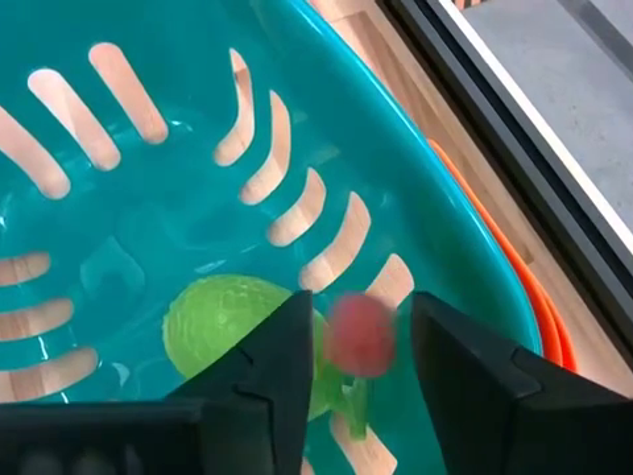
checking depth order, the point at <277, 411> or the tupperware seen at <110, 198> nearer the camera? the point at <277, 411>
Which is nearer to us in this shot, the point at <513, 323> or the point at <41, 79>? the point at <513, 323>
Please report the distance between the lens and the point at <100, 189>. approximately 0.21 m
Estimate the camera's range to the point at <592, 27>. approximately 1.34 m
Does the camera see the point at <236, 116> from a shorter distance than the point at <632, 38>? yep
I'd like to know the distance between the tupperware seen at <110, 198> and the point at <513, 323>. approximately 0.19 m
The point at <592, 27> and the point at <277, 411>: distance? approximately 1.71 m
